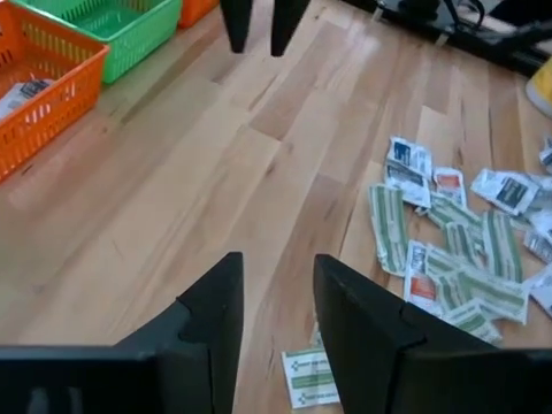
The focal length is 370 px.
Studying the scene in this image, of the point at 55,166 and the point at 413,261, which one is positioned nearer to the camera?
the point at 55,166

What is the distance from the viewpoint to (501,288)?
0.32 metres

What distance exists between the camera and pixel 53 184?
10.95 inches

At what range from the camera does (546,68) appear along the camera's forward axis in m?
0.54

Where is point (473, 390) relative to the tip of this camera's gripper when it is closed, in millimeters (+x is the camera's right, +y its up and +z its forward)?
(22, -2, -64)

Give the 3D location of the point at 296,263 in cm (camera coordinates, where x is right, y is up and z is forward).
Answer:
(1.5, -4.4, 29.3)

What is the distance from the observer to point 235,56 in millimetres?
443

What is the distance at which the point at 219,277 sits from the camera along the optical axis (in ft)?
0.28

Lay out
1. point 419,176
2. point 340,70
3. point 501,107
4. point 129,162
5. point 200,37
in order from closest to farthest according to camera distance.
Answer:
1. point 129,162
2. point 419,176
3. point 200,37
4. point 340,70
5. point 501,107

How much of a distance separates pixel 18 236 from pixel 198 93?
0.723ft

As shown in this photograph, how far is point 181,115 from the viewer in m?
0.36

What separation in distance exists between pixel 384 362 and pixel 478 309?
286 mm

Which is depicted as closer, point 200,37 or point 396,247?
point 396,247

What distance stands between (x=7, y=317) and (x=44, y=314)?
0.067 ft

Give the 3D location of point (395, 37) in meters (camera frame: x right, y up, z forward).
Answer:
(0.180, 0.259, 0.581)

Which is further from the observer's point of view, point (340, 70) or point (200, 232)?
point (340, 70)

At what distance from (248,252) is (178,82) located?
0.21m

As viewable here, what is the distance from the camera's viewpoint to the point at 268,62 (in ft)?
1.49

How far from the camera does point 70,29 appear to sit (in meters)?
0.30

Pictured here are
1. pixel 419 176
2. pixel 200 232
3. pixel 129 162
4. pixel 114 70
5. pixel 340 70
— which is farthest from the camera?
pixel 340 70

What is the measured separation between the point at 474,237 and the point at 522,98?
323mm

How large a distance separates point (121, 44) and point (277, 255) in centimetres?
23.8

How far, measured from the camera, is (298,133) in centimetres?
38.7

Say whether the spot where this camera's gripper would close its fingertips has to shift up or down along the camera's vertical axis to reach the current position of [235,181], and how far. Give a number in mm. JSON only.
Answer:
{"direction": "up", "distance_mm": 43}

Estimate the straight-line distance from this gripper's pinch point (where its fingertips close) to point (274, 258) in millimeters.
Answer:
183

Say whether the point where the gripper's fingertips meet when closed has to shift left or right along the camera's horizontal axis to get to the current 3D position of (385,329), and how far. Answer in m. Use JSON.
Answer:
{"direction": "right", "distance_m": 0.017}

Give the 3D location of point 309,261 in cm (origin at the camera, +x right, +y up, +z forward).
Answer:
(2.6, -4.3, 29.8)
